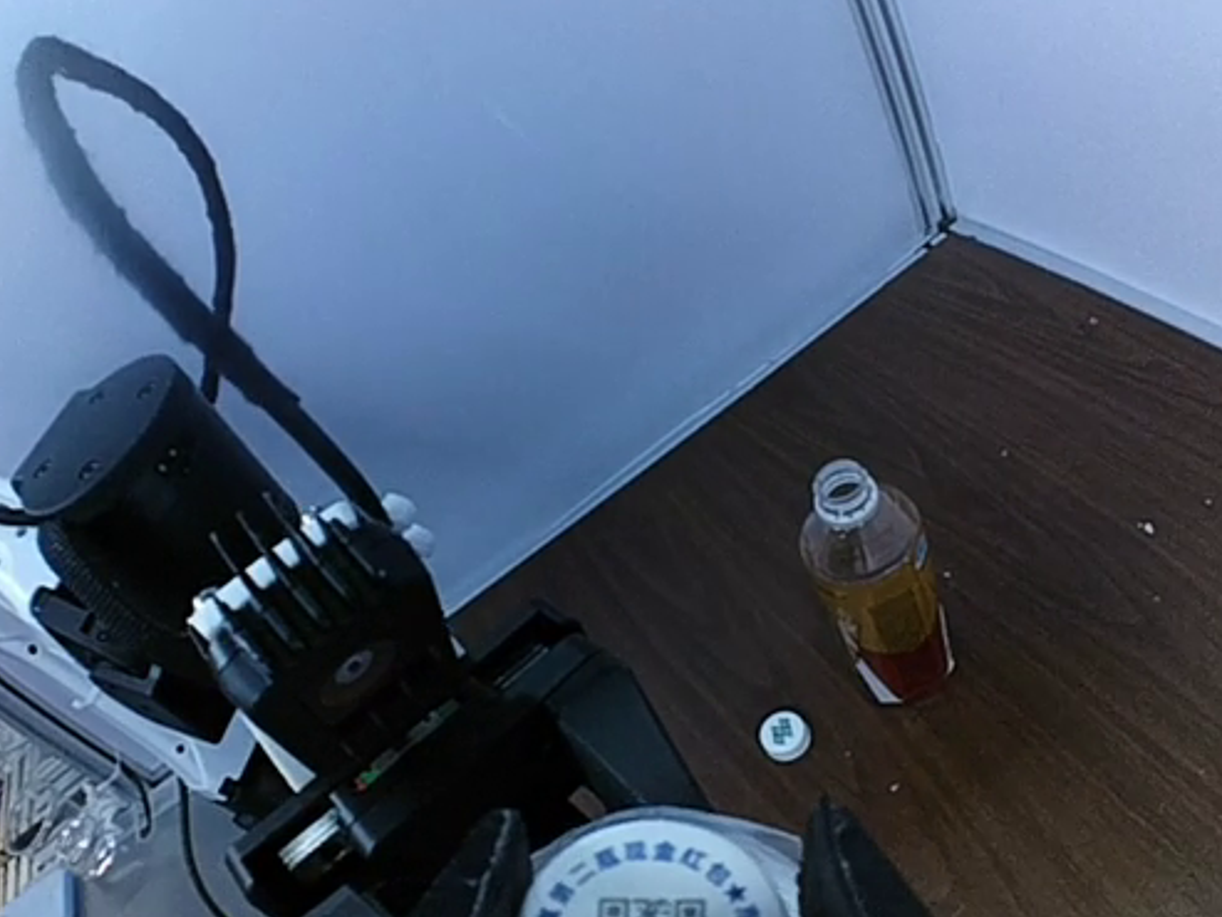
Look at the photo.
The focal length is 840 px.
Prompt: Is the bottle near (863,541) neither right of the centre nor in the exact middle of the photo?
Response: no

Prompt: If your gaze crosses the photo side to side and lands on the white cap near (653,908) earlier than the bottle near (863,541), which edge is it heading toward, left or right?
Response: right

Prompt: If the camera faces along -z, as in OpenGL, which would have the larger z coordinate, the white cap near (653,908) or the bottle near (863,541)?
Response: the white cap

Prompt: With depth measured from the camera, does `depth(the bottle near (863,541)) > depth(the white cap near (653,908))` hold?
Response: yes

